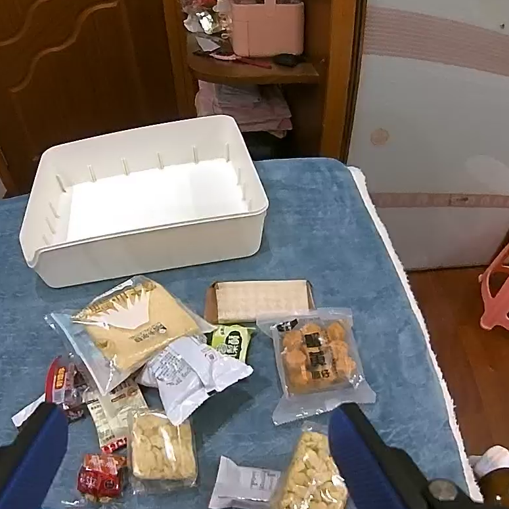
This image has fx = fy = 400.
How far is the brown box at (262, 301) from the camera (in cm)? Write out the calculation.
Physical size ≈ 12.8 cm
Edges: (204, 303), (313, 300)
Size in pixels = √((313 − 204)² + (303 − 300)²) = 109 px
Distance = focal length × physical size / size in pixels = 400 × 12.8 / 109 = 47.0 cm
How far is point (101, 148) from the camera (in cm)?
60.8
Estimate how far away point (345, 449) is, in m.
0.102
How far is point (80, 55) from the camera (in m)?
1.230
